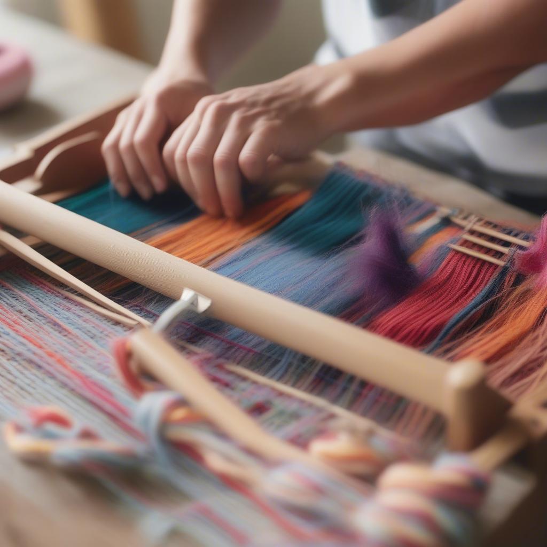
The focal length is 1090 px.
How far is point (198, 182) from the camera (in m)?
0.874
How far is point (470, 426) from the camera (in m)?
0.639
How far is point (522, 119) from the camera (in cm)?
104.9
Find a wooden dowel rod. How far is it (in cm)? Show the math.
Location: (218, 404)
Opposite edges: (130, 340), (364, 493)
Size in the image = √((364 − 130)² + (493 − 340)²) = 280 px
Physical size ≈ 16.9 cm
Distance = focal length × physical size / size in the image = 1090 × 16.9 / 280 = 65.8 cm
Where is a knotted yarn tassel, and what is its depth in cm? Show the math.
Location: (65, 442)
Opposite edges: (4, 427), (142, 461)
Size in the image = √((142 − 4)² + (461 − 427)²) = 142 px
Physical size ≈ 8.6 cm
Distance = focal length × physical size / size in the image = 1090 × 8.6 / 142 = 66.0 cm
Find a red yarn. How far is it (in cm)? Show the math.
Location: (435, 301)
Opposite edges: (388, 337), (488, 262)
Size in the image = √((488 − 388)² + (337 − 262)²) = 125 px
Physical size ≈ 8.9 cm
Distance = focal length × physical size / size in the image = 1090 × 8.9 / 125 = 77.6 cm
